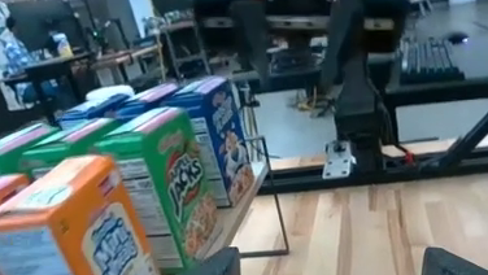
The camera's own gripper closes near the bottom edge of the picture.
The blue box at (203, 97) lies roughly 320 millimetres from the fingertips.
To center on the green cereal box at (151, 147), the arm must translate left.
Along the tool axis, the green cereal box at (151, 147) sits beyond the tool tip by 201 millimetres.
